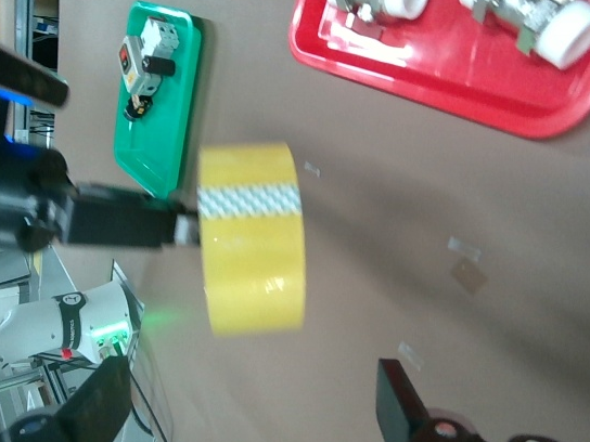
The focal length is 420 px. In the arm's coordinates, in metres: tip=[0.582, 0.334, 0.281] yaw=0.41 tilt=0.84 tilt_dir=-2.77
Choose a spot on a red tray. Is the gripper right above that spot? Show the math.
Red tray: pixel (452, 64)
Where the gripper would land: (518, 263)
Error right in the image ≈ -0.061 m
Error up in the image ≈ 0.177 m
Image right, in the arm's axes = (cos(yaw), sin(yaw)) = (cos(0.41), sin(0.41)) = (0.917, 0.399)
Image up, in the arm's axes = (-sin(yaw), cos(yaw)) = (-0.399, 0.917)
Move = error right × image right + error up × image up = -0.061 × (0.917, 0.399) + 0.177 × (-0.399, 0.917) = (-0.127, 0.138) m
Goal = tip + move = (0.582, 0.334) + (-0.127, 0.138) = (0.455, 0.472) m
Length of the move = √((-0.127)² + 0.138²) = 0.188 m
Lined up (within 0.02 m)? 0.188 ≥ 0.02, so no
